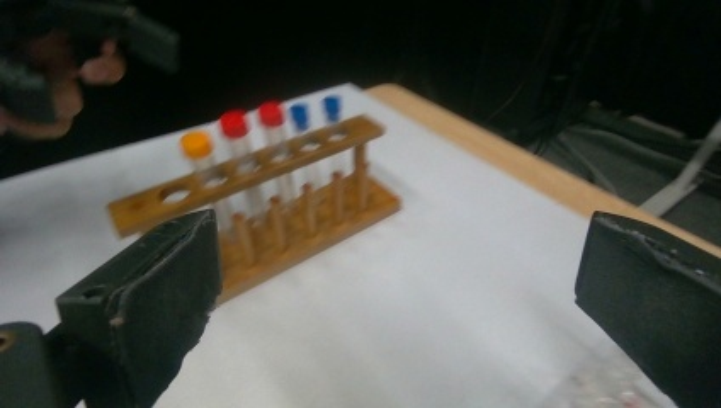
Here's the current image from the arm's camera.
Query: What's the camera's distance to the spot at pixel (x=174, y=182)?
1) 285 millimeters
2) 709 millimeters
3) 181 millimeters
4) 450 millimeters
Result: 1
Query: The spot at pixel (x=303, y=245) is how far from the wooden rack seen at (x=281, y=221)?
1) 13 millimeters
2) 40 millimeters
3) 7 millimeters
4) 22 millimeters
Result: 2
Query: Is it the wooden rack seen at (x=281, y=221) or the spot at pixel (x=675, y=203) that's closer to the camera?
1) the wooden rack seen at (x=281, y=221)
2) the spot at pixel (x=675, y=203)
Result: 1
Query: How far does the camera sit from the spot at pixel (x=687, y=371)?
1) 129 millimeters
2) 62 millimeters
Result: 2
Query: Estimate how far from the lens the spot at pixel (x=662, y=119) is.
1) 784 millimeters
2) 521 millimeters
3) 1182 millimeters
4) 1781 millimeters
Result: 4
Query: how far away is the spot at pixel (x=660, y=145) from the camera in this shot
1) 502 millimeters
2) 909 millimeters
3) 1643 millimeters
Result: 3
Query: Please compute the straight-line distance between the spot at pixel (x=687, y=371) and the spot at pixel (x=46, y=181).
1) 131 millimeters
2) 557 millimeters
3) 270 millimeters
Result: 2
